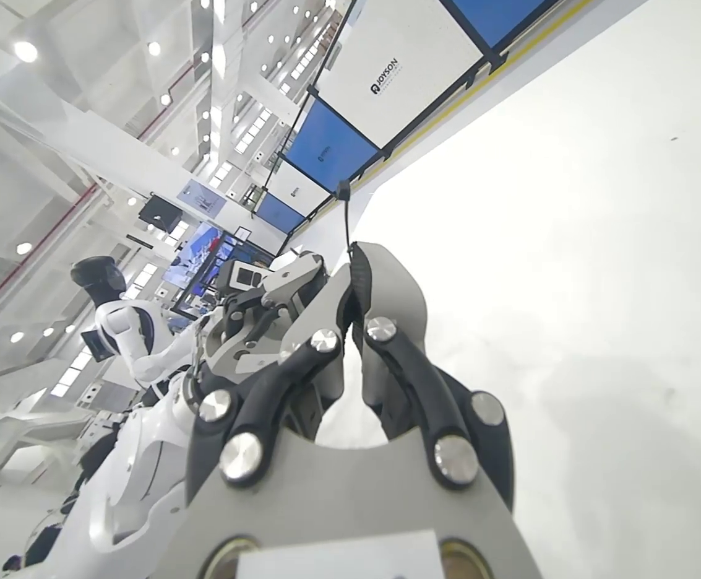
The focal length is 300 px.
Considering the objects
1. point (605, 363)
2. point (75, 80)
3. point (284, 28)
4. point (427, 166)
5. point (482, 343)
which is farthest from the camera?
point (284, 28)

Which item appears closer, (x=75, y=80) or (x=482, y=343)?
(x=482, y=343)

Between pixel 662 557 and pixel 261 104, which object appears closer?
pixel 662 557

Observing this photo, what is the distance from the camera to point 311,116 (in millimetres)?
3009

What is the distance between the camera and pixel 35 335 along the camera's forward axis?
5329 mm

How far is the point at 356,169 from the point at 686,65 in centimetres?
363.8

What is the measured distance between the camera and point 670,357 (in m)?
0.142

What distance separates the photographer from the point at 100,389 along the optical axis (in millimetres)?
5036

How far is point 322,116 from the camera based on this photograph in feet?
9.704

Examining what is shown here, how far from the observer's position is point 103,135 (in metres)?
3.964

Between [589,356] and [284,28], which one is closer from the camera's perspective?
[589,356]

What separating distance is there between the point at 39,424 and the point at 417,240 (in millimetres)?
7535

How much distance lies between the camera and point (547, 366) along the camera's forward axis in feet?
0.620

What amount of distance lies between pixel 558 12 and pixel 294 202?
399.9cm

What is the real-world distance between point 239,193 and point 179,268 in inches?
98.07

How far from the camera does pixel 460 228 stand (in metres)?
0.337

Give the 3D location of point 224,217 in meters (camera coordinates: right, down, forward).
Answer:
(-2.263, -1.370, 5.078)

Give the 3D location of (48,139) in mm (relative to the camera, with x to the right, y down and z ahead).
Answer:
(-4127, -2073, 3729)

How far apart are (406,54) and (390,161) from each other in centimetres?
91.5

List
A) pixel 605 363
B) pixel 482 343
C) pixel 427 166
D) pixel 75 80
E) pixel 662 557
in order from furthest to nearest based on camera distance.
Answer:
pixel 75 80 > pixel 427 166 > pixel 482 343 > pixel 605 363 > pixel 662 557

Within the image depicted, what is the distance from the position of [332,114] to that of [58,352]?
6.680m

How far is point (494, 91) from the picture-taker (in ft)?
5.545

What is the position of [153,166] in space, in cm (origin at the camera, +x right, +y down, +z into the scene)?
(-312.1, -199.3, 435.0)
